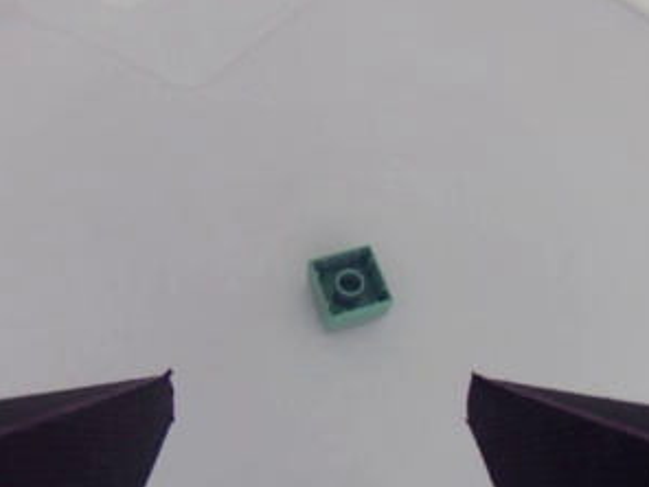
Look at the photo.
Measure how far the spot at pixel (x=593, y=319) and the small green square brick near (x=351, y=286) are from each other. About 14.3 centimetres apart.
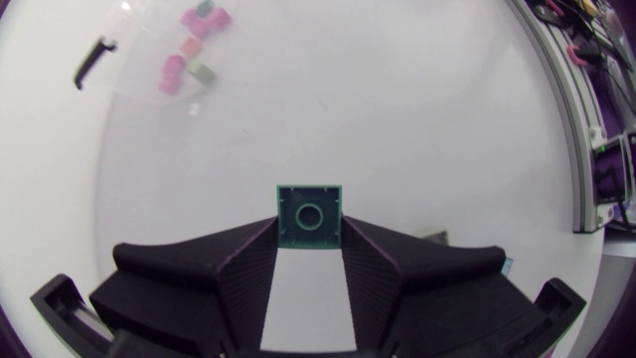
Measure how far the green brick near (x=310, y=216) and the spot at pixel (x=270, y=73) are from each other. About 21.4 centimetres apart.
